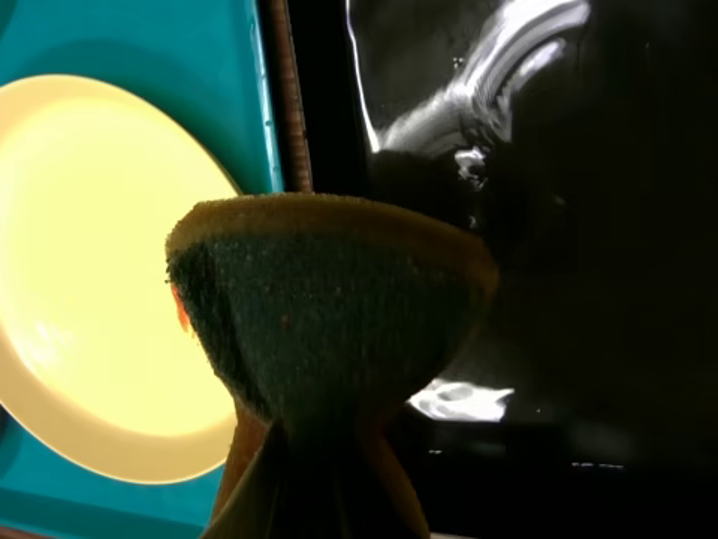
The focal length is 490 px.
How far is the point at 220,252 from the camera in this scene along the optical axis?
78 millimetres

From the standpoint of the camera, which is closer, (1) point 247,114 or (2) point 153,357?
(1) point 247,114

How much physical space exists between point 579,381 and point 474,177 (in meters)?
0.08

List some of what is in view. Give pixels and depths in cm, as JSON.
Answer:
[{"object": "turquoise tray", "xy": [136, 38], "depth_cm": 18.2}, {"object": "yellow-green plate", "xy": [62, 255], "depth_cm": 21.9}, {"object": "glossy black tray", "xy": [614, 225], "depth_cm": 15.8}]

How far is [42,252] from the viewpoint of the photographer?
0.727 feet

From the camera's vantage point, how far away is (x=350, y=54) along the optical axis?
161mm

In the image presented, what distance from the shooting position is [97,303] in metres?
0.22

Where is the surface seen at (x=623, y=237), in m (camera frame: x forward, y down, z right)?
(0.159, -0.010, 0.081)

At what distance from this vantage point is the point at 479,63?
0.15m

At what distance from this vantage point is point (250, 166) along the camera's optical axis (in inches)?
7.30

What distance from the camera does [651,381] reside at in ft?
0.56

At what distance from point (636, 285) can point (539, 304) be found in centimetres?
2.9

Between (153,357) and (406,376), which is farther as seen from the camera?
(153,357)

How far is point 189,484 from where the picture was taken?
24.4 cm

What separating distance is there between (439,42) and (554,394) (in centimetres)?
12.6

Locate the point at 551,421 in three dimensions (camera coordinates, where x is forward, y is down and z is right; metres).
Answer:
(0.182, 0.055, 0.069)

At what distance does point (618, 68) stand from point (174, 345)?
0.651ft

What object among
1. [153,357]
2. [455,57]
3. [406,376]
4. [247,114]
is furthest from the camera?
[153,357]
